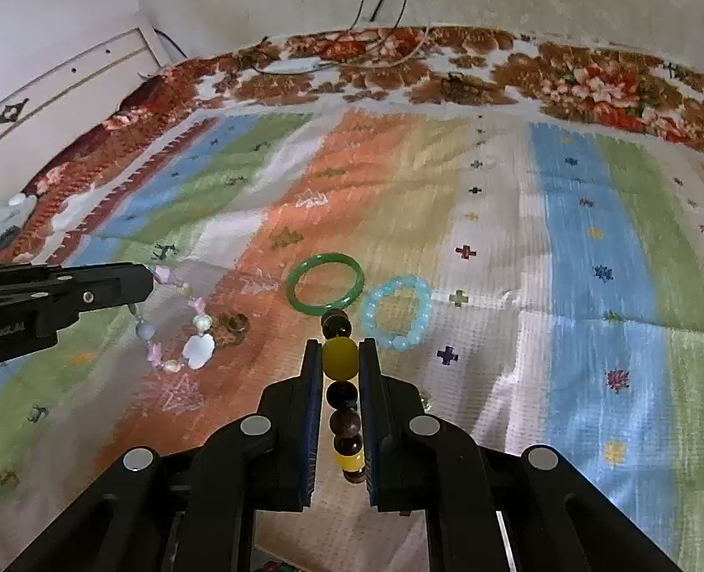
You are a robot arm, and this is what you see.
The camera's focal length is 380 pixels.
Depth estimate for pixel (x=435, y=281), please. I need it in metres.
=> Roughly 0.333m
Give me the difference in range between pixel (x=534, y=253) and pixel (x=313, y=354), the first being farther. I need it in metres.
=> Roughly 0.222m
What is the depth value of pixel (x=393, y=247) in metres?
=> Roughly 0.373m
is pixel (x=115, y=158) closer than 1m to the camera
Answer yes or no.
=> Yes
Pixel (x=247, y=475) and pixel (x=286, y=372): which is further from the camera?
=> Pixel (x=286, y=372)
